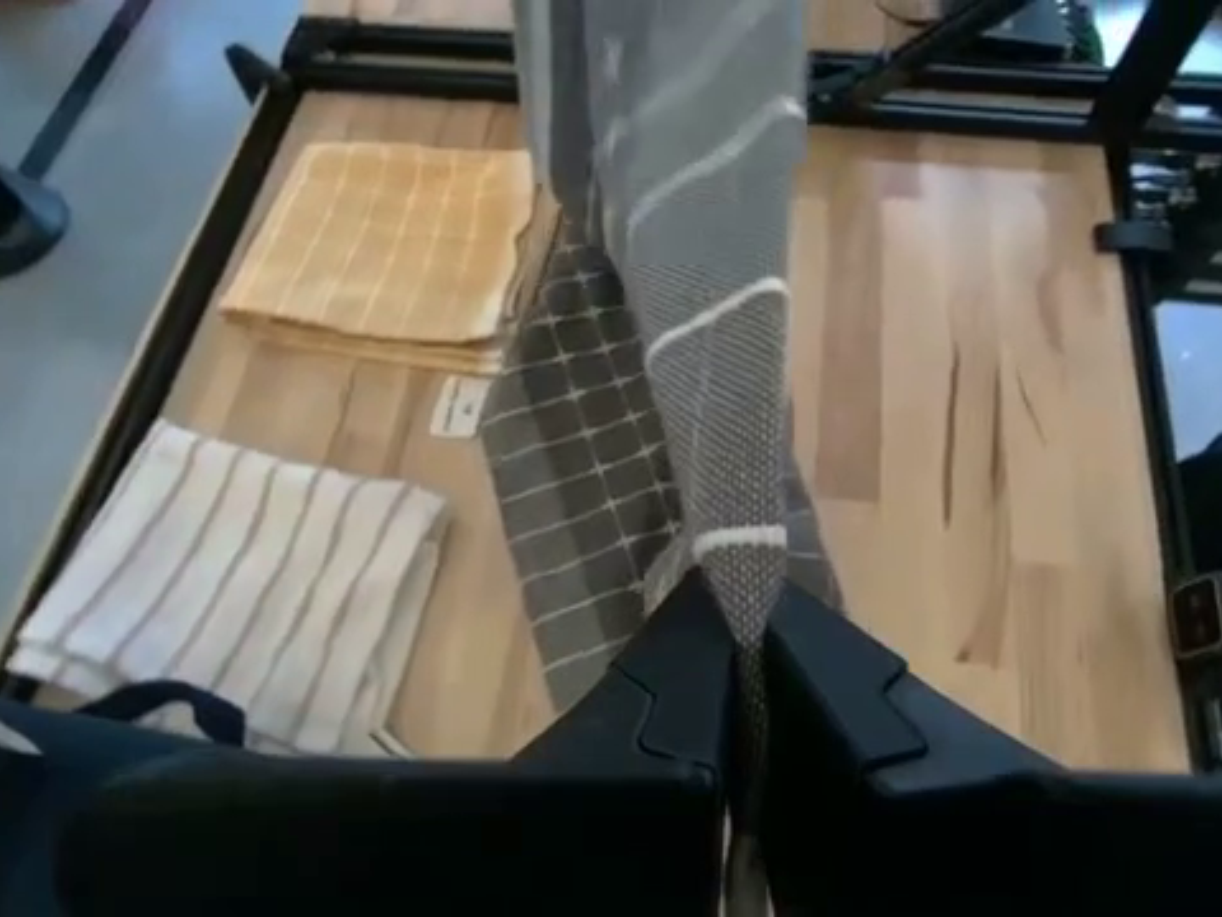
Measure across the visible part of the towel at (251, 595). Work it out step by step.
Actual span ≈ 23.6 cm
Endpoints: (76, 551), (414, 636)
Apparent span = √((414 - 76)² + (636 - 551)²) = 349 px
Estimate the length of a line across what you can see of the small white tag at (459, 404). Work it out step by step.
Actual span ≈ 4.8 cm
Endpoints: (451, 437), (466, 377)
Apparent span = √((466 - 451)² + (437 - 377)²) = 62 px
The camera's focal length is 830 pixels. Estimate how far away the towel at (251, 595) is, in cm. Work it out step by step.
Distance = focal length · actual span / apparent span = 830 · 23.6 / 349 = 56.1 cm
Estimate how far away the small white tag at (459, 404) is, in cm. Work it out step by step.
Distance = focal length · actual span / apparent span = 830 · 4.8 / 62 = 64.3 cm
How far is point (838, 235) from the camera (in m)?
0.662
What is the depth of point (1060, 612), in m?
0.524
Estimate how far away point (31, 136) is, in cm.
188.1
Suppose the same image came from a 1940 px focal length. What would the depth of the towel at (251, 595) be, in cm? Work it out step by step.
Distance = focal length · actual span / apparent span = 1940 · 23.6 / 349 = 131.2 cm
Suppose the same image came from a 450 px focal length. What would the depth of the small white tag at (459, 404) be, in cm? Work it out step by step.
Distance = focal length · actual span / apparent span = 450 · 4.8 / 62 = 34.8 cm
